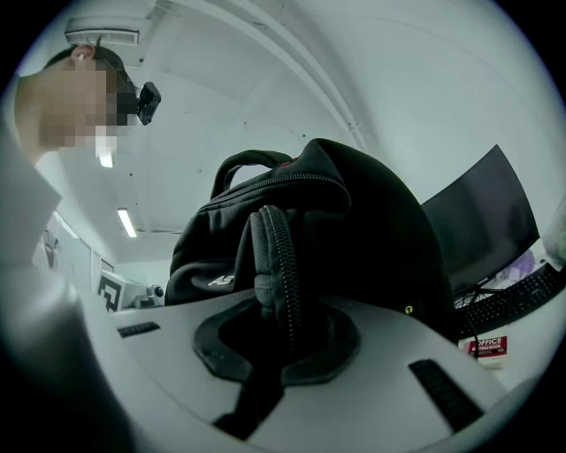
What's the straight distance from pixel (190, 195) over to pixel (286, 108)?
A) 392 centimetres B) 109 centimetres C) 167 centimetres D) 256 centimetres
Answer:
D
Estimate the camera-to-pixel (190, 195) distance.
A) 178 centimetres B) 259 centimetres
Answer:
B
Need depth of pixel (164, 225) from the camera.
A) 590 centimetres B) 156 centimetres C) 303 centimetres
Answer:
C
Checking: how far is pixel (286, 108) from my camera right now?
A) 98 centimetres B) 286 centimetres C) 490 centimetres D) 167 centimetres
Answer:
D
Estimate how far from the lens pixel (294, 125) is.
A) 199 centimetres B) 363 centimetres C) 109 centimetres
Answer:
A
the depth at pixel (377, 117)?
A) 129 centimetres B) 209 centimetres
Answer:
A
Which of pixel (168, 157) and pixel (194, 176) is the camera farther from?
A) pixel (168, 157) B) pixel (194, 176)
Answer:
B
